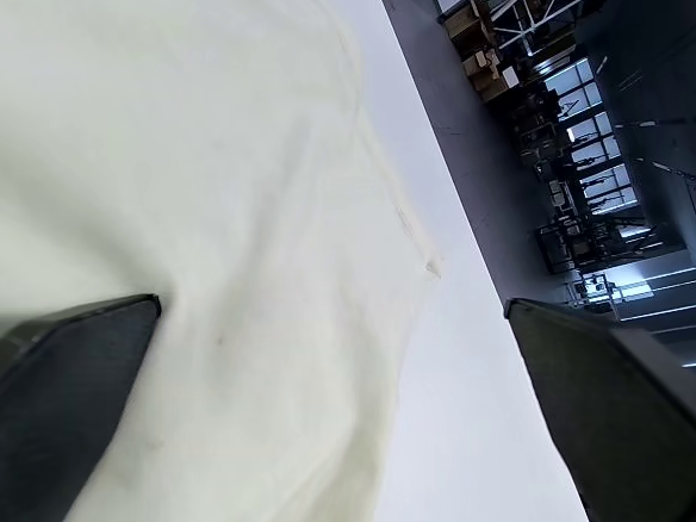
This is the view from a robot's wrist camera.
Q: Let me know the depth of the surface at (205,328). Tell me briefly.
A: Around 99 mm.
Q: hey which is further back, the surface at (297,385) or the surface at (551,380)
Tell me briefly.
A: The surface at (297,385) is further away.
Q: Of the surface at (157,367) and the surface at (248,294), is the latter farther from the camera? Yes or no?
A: yes
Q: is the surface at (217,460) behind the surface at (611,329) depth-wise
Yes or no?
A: yes
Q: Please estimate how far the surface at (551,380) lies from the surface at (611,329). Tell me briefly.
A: Straight line: 21 mm.
